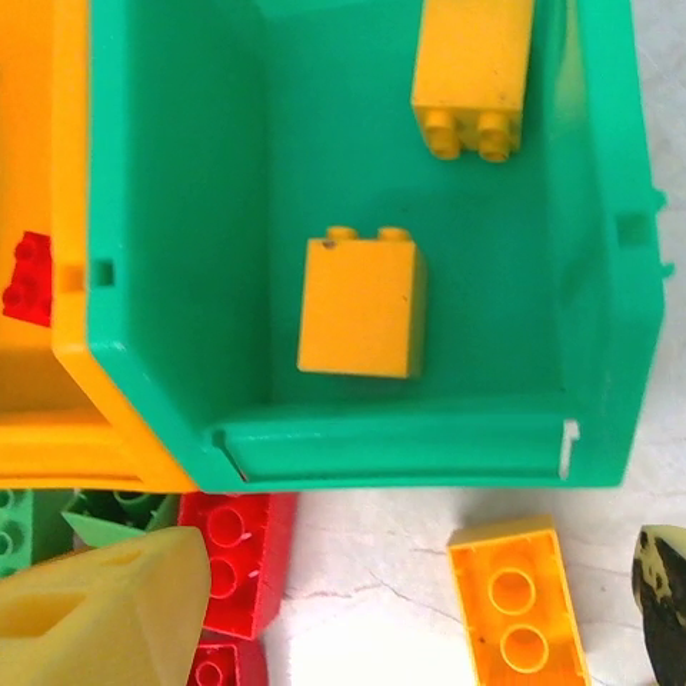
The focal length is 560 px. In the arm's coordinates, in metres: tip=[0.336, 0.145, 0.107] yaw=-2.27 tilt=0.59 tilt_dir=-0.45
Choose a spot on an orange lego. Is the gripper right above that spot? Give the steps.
Orange lego: pixel (518, 603)
Spot straight below the gripper: (457, 498)
Gap right in the image ≈ 0.016 m
Gap up in the image ≈ -0.031 m
Image right, in the arm's axes = (cos(yaw), sin(yaw)) = (cos(-2.27), sin(-2.27)) = (-0.644, -0.765)
Image up, in the arm's axes = (-sin(yaw), cos(yaw)) = (0.765, -0.644)
Move = gap right × image right + gap up × image up = 0.016 × (-0.644, -0.765) + (-0.031) × (0.765, -0.644) = (-0.034, 0.008) m
Target = tip + move = (0.336, 0.145) + (-0.034, 0.008) = (0.302, 0.153) m
Length of the move = √((-0.034)² + 0.008²) = 0.035 m
Lined up (within 0.02 m)? 0.035 ≥ 0.02, so no
